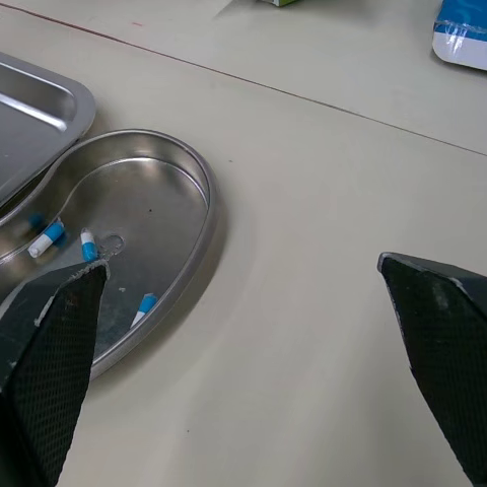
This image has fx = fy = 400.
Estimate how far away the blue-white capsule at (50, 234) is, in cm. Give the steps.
True size ≈ 2.5 cm
Edge pixels: (31, 255), (62, 223)
Size in pixels = sqrt((62 - 31)^2 + (255 - 223)^2) = 45 px
Distance = focal length * true size / size in pixels = 400 * 2.5 / 45 = 22.2 cm
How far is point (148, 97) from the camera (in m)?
0.303
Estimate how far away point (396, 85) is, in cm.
29.4
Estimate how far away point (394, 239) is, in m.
0.214
